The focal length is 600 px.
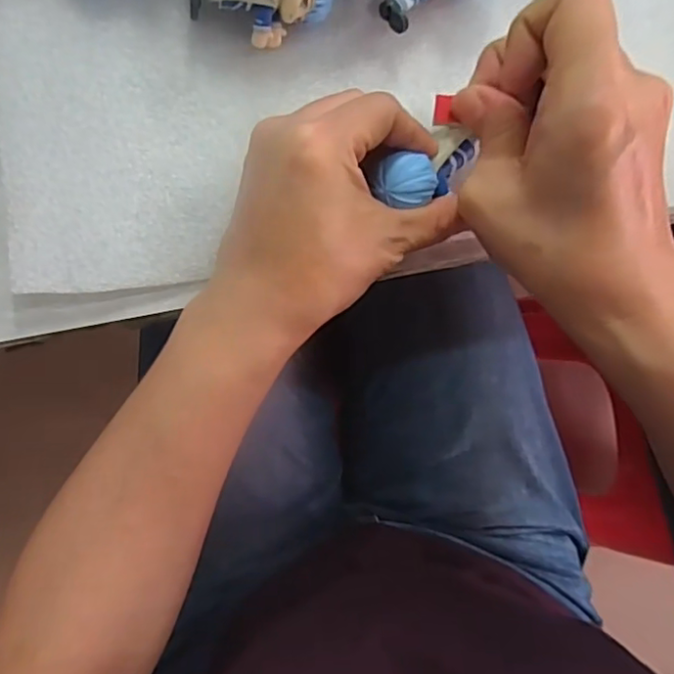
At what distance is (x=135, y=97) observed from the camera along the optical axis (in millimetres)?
252

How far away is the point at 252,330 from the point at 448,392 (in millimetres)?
253

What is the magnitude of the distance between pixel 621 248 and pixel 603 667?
151 mm

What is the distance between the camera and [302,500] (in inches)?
17.04

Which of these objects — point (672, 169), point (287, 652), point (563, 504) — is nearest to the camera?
point (287, 652)

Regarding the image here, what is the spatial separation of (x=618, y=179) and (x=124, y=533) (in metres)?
0.213

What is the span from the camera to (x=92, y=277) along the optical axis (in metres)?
0.239

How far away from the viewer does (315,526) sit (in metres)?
0.429

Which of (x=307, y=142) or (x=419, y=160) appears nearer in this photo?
(x=307, y=142)

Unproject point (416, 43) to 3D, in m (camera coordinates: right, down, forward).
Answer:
(0.035, -0.137, 0.283)

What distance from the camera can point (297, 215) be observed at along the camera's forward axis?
8.10 inches

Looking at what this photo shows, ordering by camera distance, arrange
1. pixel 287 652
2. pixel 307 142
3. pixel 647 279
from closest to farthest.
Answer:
pixel 307 142
pixel 647 279
pixel 287 652

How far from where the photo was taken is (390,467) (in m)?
0.469

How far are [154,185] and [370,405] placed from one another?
0.277 m

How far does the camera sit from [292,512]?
42.5 cm

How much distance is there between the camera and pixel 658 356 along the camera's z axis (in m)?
0.231

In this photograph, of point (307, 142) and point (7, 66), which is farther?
point (7, 66)

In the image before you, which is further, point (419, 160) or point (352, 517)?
point (352, 517)

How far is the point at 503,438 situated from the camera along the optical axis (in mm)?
447

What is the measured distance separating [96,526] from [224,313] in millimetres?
96

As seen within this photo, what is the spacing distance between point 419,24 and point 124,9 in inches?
5.39

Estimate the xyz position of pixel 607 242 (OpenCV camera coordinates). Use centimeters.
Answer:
(8.8, -3.2, 21.6)

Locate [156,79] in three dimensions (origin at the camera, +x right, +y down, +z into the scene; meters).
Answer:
(-0.082, -0.116, 0.256)
